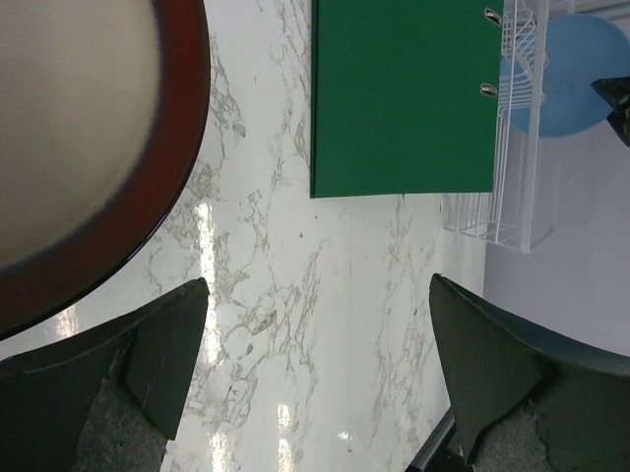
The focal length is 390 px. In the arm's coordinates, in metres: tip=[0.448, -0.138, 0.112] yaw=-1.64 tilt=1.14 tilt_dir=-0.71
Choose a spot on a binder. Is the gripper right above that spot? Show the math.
Binder: at (406, 76)
Where the gripper would land: (170, 264)
Gap right in the image ≈ 0.219 m
Gap up in the image ≈ 0.153 m
Image right, in the arm's axes = (cos(yaw), sin(yaw)) = (cos(-1.64), sin(-1.64)) = (-0.069, -0.998)
Image up, in the arm's axes = (-sin(yaw), cos(yaw)) = (0.998, -0.069)
Move = gap right * image right + gap up * image up = 0.219 * (-0.069, -0.998) + 0.153 * (0.998, -0.069) = (0.138, -0.229) m
Goal = tip + move = (0.448, -0.138) + (0.138, -0.229) = (0.586, -0.367) m
Length of the move = sqrt(0.138^2 + (-0.229)^2) = 0.267 m
Lined up (within 0.02 m)? 0.267 >= 0.02, so no
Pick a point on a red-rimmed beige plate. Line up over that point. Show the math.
Red-rimmed beige plate: at (105, 79)
Where the gripper would land: (170, 264)
Gap right in the image ≈ -0.045 m
Gap up in the image ≈ 0.082 m
Image right, in the arm's axes = (cos(yaw), sin(yaw)) = (cos(-1.64), sin(-1.64)) = (-0.069, -0.998)
Image up, in the arm's axes = (-sin(yaw), cos(yaw)) = (0.998, -0.069)
Move = gap right * image right + gap up * image up = -0.045 * (-0.069, -0.998) + 0.082 * (0.998, -0.069) = (0.085, 0.039) m
Goal = tip + move = (0.448, -0.138) + (0.085, 0.039) = (0.533, -0.099) m
Length of the move = sqrt(0.085^2 + 0.039^2) = 0.094 m
Lined up to begin with (within 0.02 m)? 0.094 >= 0.02, so no
